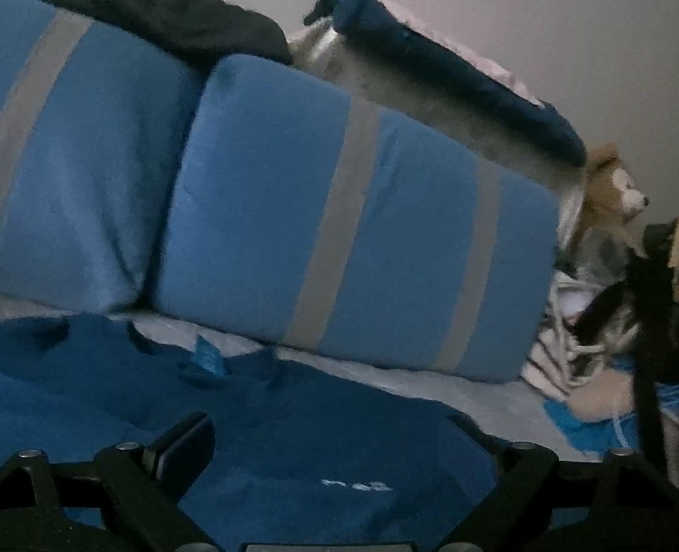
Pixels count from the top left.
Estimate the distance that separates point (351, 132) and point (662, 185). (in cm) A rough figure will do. around 121 centimetres
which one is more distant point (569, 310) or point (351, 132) point (569, 310)
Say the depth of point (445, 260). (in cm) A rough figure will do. around 58 centimetres
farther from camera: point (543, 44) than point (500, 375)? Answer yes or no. yes
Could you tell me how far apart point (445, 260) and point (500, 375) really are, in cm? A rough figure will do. around 23 centimetres
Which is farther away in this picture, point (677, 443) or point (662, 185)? point (662, 185)
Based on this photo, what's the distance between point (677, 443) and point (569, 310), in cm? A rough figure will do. around 30 centimetres
